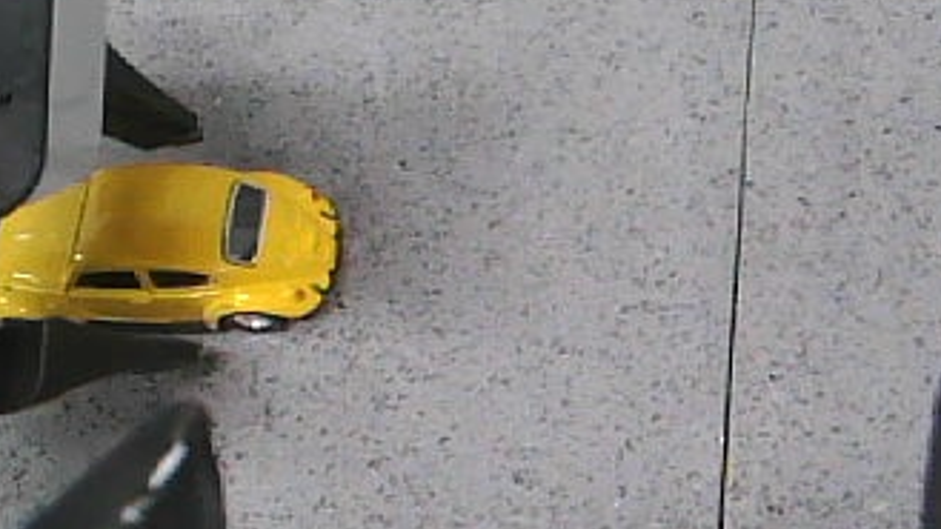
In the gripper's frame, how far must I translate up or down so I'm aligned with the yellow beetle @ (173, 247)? down 109 mm
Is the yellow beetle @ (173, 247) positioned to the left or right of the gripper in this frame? left
